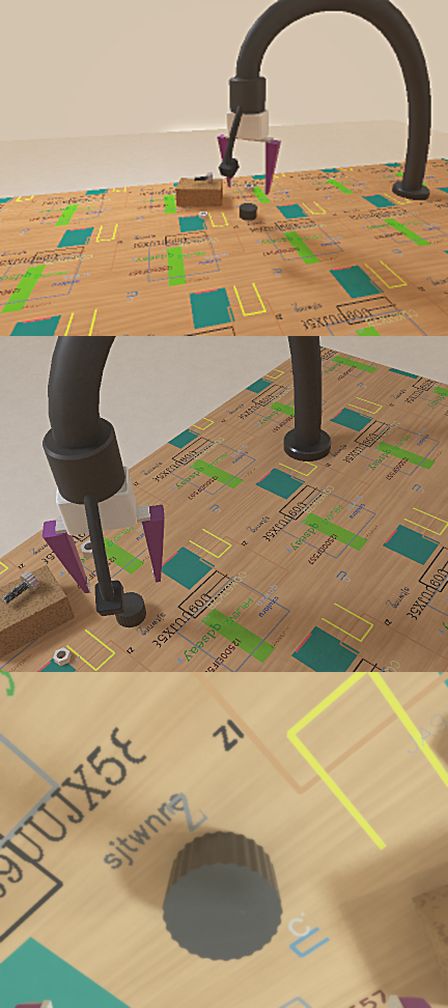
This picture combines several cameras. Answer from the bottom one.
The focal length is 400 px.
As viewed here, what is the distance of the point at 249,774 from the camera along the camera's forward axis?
14.9 centimetres

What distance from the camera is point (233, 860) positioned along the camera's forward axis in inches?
5.44

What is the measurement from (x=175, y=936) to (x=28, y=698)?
98 millimetres

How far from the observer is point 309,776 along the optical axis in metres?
0.15

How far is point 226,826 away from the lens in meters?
0.16

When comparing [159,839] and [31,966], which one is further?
[31,966]

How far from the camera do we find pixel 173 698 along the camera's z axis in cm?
13.7

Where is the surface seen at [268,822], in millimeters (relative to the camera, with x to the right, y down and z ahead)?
(17, -7, 158)

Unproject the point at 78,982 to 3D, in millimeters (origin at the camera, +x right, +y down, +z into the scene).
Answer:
(-70, 69, 195)

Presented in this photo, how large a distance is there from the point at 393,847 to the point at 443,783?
0.098 ft

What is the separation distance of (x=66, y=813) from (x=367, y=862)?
0.398 ft

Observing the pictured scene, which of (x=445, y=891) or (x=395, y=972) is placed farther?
(x=395, y=972)

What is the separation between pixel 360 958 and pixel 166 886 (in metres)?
0.10

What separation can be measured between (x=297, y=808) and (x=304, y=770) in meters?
0.01

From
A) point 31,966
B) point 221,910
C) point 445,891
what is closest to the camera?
point 221,910

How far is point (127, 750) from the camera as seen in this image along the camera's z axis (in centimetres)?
14.5

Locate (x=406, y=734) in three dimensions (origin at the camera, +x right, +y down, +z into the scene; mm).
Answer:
(64, -37, 143)

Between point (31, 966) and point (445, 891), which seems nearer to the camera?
point (445, 891)

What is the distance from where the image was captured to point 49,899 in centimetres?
17.4

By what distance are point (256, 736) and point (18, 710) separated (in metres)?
0.08

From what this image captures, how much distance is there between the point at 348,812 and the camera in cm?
15.6

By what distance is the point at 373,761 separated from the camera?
0.482 feet

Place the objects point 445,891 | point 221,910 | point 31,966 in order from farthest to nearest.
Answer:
point 31,966, point 445,891, point 221,910
